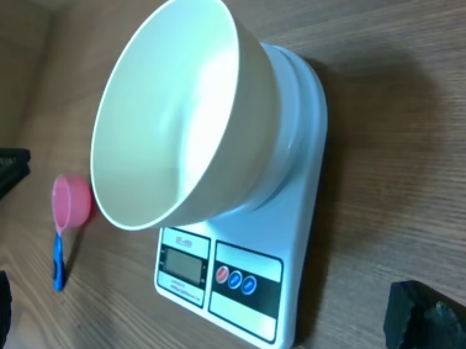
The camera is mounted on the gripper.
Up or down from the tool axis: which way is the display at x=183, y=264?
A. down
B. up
A.

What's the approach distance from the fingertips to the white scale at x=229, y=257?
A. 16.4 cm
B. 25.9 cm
A.

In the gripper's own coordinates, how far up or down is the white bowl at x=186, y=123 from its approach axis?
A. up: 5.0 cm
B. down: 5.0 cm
B.

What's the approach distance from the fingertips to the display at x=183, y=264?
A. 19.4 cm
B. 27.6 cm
A.

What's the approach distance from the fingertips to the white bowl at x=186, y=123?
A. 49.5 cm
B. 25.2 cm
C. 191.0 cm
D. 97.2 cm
B.

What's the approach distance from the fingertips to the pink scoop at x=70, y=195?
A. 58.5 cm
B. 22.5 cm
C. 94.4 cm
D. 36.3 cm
D.

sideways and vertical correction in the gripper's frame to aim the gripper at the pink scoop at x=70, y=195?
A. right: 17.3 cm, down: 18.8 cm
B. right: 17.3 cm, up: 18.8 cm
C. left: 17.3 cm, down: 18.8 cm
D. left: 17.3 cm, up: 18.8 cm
C.

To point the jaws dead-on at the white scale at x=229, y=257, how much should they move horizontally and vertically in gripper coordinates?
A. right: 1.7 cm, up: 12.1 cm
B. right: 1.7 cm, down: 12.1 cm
B.

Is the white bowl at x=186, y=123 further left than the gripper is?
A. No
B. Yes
B.

